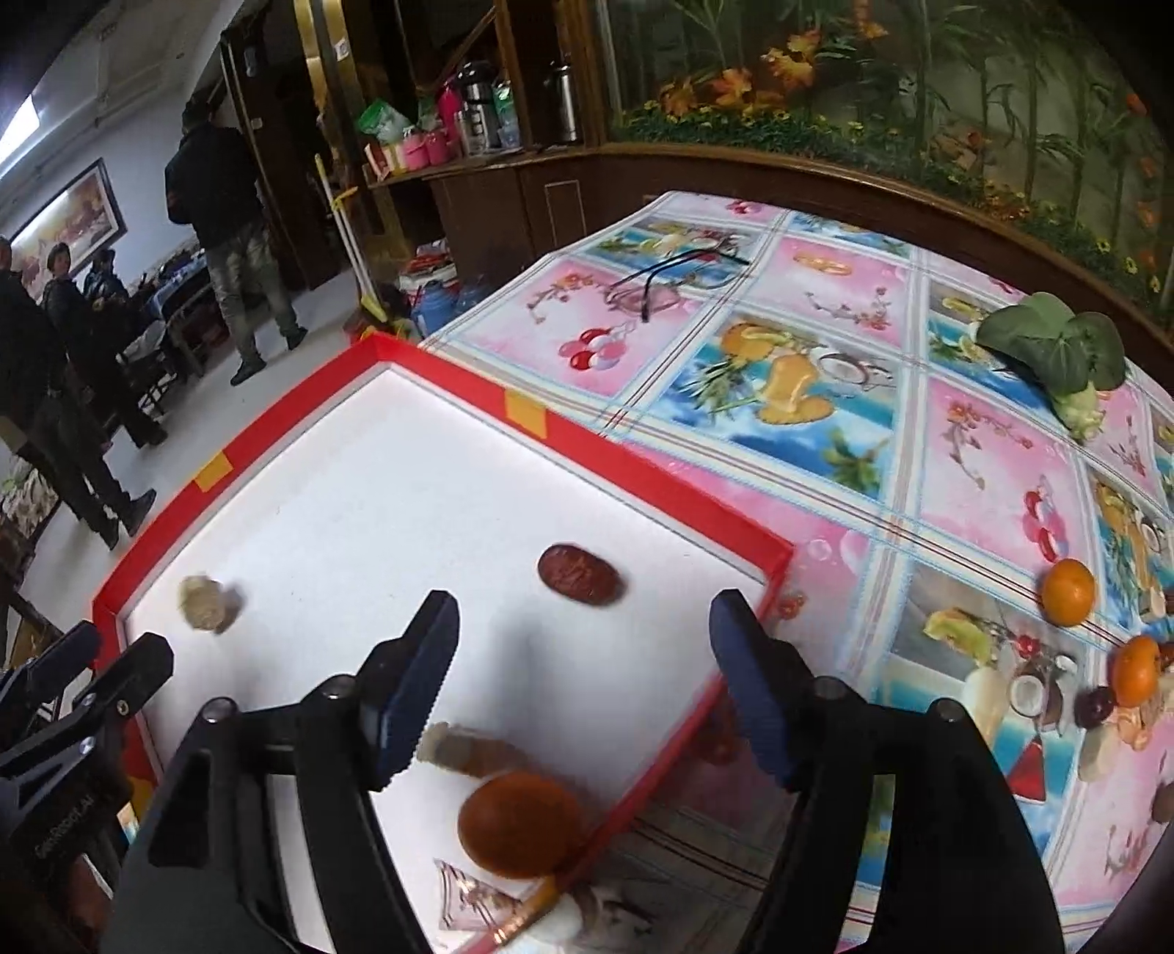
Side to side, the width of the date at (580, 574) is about 0.7 in.
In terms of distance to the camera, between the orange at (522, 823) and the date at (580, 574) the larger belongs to the date.
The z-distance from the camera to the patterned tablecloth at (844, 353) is 9.6 in.
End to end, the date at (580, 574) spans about 1.3 in.
